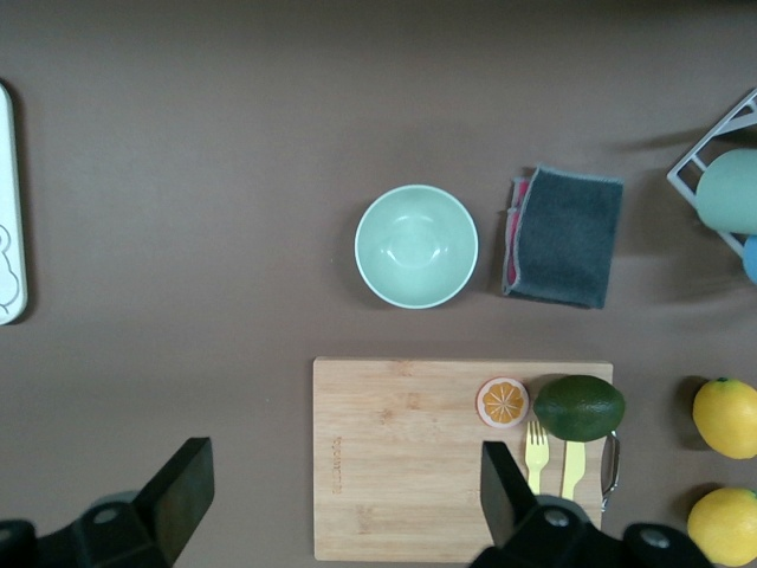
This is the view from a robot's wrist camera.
Does the end effector need a leftward or rightward shift to align with the avocado seen at [578, 407]?

right

Let me know the depth of the orange slice seen at [504, 401]. Give it in centimetres.

approx. 49.9 cm

how far left-right is the orange slice seen at [504, 401] relative to the hand
Give it in centimetres.

right 14.8 cm

What's the along-axis gap between the gripper tips and the avocado seen at [578, 407] (centimetres)?

approx. 27.1 cm

